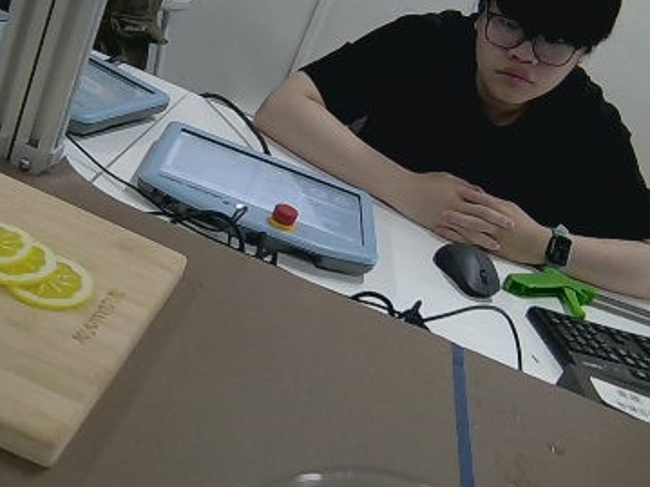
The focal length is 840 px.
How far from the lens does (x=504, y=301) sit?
111.9cm

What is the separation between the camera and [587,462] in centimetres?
64.1

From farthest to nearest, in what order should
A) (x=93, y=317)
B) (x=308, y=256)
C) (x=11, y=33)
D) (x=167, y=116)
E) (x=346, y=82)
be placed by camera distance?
1. (x=346, y=82)
2. (x=167, y=116)
3. (x=308, y=256)
4. (x=11, y=33)
5. (x=93, y=317)

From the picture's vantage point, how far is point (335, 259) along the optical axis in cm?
96.8

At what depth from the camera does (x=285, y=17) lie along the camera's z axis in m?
2.51

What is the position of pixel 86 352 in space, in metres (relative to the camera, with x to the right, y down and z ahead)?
(-0.138, 0.063, 0.479)

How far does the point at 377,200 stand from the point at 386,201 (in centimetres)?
1.5

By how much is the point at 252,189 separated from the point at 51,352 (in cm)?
58.7

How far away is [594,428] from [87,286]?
419 millimetres

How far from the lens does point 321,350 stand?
624 millimetres

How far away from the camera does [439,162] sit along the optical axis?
1332 millimetres

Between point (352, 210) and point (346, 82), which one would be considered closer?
point (352, 210)

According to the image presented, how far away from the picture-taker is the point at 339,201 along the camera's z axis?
110.8 cm

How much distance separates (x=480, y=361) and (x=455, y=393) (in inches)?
2.84

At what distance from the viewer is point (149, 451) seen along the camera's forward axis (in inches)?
18.00

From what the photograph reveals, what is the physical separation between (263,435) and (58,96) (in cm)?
31.2

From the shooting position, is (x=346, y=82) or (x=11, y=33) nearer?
(x=11, y=33)

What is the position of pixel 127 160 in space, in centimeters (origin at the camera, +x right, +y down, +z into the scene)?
(-24.5, -10.3, 102.4)

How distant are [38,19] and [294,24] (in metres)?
1.97

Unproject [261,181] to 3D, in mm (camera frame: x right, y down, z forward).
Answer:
(-81, -79, 1068)

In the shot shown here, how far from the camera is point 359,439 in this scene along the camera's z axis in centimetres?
54.7

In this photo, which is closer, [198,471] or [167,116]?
[198,471]

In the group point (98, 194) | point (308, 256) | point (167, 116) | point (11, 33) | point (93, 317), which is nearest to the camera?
point (93, 317)
